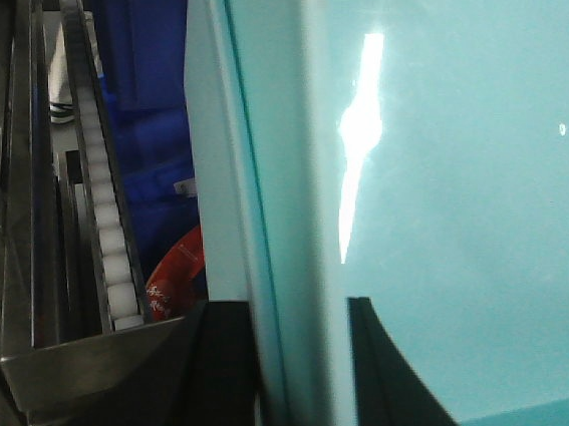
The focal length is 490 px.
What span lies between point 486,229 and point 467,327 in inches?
1.56

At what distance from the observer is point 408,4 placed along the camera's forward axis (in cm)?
18.0

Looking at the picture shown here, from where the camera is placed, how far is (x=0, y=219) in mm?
399

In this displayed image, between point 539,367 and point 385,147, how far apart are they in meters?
0.117

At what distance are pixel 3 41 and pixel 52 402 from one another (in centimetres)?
45.8

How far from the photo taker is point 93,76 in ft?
2.102

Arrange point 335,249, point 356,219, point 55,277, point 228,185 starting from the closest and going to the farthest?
1. point 335,249
2. point 228,185
3. point 356,219
4. point 55,277

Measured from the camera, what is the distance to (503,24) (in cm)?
20.8

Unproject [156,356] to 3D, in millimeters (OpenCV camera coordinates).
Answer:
(-22, 24, 86)

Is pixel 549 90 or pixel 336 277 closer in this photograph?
pixel 336 277

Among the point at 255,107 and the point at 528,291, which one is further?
the point at 528,291

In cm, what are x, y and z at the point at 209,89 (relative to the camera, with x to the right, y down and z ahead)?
(-2.4, -3.9, 15.4)

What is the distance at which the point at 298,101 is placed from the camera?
3.32 inches

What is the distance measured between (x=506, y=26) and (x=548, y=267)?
0.338ft

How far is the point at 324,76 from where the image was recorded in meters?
0.081

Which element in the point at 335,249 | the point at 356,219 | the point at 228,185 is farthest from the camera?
the point at 356,219

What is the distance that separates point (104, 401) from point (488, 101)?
187 millimetres

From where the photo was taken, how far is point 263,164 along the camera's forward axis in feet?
0.341

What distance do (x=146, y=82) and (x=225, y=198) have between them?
560 mm

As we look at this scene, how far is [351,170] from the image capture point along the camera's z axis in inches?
7.07

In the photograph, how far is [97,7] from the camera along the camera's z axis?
56.0 cm

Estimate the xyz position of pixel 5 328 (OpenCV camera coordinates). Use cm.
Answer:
(-21.3, 8.8, 38.3)

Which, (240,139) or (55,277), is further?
(55,277)
